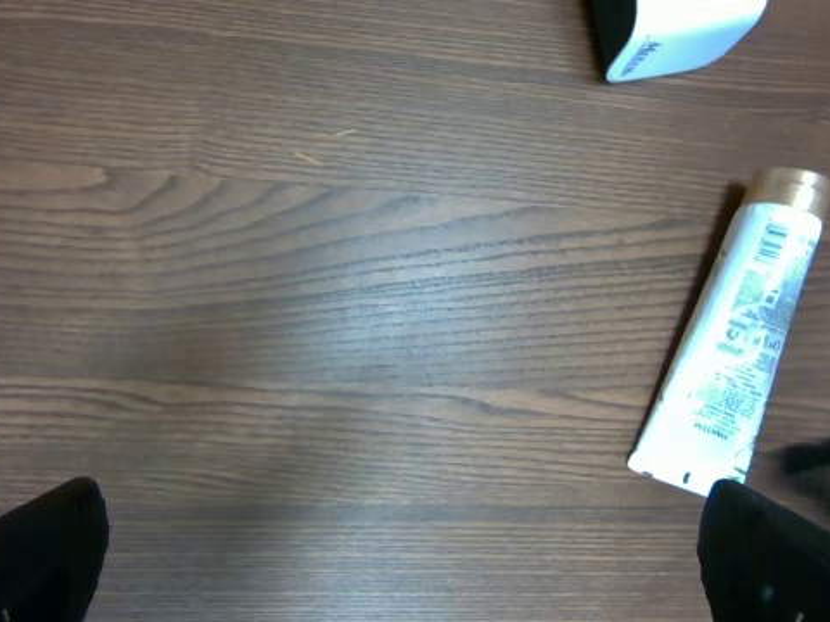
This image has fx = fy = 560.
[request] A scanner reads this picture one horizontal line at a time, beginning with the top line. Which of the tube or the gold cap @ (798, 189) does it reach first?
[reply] The gold cap.
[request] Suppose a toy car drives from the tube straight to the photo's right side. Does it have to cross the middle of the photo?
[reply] No.
